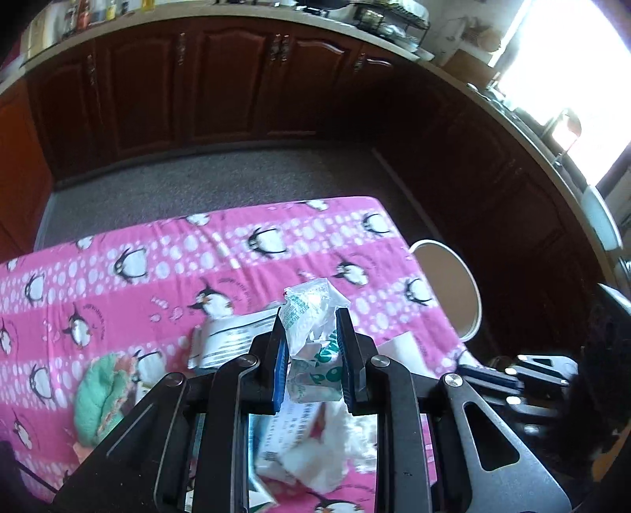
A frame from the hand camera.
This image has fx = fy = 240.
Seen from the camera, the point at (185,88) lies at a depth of 75.5 centimeters.
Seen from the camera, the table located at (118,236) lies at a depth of 26.2 centimeters.
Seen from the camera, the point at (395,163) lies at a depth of 142.5 centimeters.
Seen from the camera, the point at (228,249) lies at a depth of 30.9 centimeters.
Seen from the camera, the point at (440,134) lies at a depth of 105.6 centimeters.
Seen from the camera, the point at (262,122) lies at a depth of 110.7 centimeters.
